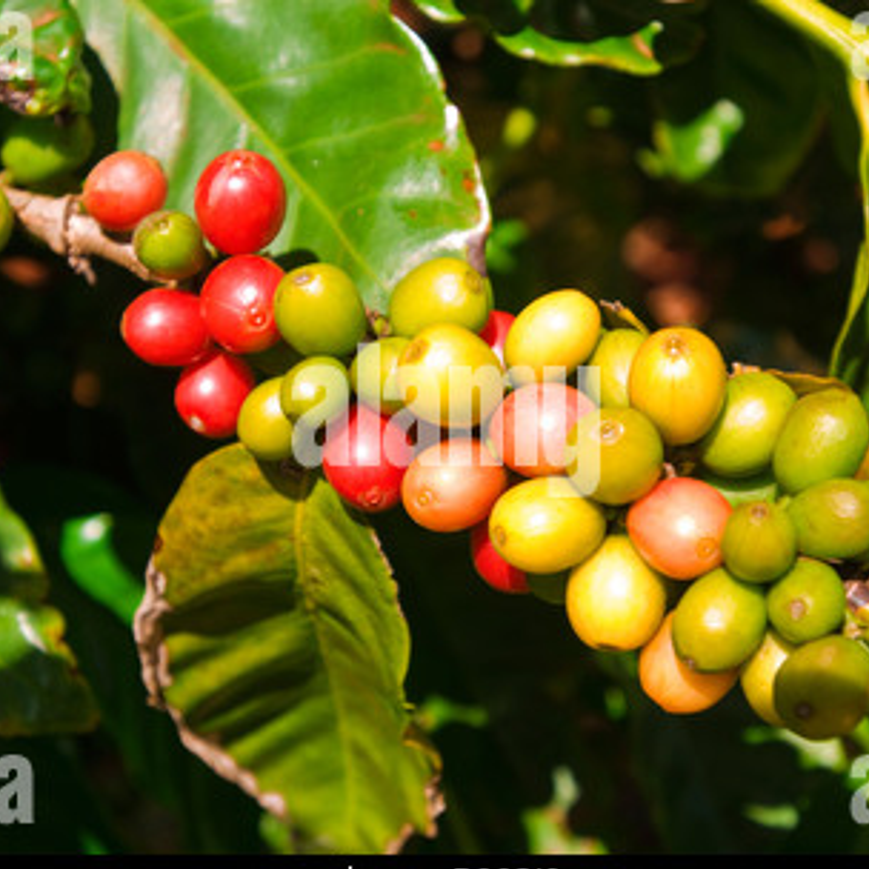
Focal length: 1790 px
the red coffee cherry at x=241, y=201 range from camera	0.246 metres
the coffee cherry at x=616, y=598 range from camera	0.228 metres
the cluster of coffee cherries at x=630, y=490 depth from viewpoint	0.225 metres
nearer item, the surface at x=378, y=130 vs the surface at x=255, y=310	The surface at x=255, y=310
